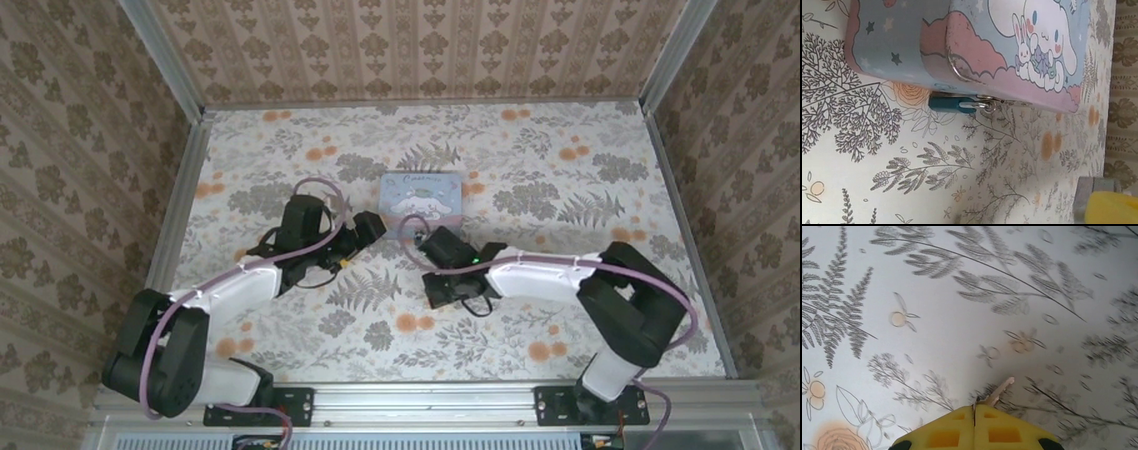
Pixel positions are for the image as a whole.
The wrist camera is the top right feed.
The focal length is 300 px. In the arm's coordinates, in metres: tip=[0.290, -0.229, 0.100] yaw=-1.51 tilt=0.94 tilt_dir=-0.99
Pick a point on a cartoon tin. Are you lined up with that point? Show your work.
Cartoon tin: at (915, 5)
Where the gripper would land, going straight down: (806, 163)
Offset right in the picture ≈ 0.021 m
Offset up in the picture ≈ 0.072 m
Picture right, in the arm's axes = (cos(yaw), sin(yaw)) = (cos(-1.51), sin(-1.51)) = (0.061, -0.998)
Picture up, in the arm's axes = (-sin(yaw), cos(yaw)) = (0.998, 0.061)
Move = offset right · picture right + offset up · picture up = 0.021 · (0.061, -0.998) + 0.072 · (0.998, 0.061) = (0.073, -0.017) m
Target = tip + move = (0.290, -0.229) + (0.073, -0.017) = (0.363, -0.246) m
Distance to move = √(0.073² + (-0.017)²) = 0.075 m
Lined up (within 0.02 m)? 0.075 ≥ 0.02, so no
